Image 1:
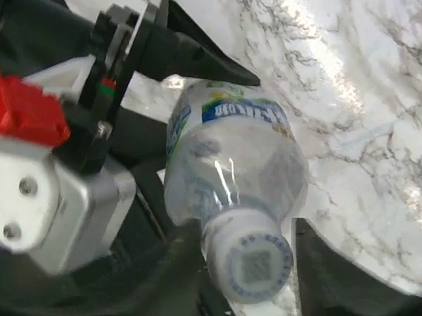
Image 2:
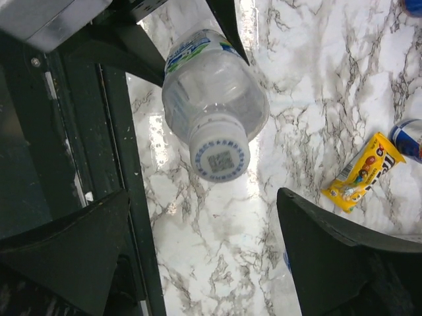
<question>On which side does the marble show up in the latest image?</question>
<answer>Right</answer>
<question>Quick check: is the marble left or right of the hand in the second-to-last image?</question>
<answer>Right</answer>
